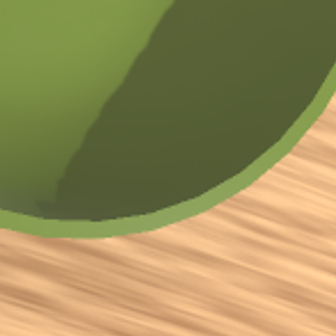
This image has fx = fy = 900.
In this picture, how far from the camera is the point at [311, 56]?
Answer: I'd estimate 17.6 centimeters.
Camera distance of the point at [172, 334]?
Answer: Somewhere near 19.5 centimeters.
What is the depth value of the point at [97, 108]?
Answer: Around 17.8 centimeters.
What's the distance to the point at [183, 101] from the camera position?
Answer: About 18.0 centimeters.
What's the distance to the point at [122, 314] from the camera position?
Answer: That's 19.0 centimeters.
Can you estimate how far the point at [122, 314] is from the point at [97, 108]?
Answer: It comes to 4.4 centimeters.
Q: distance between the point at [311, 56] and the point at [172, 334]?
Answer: About 6.4 centimeters, straight-line.
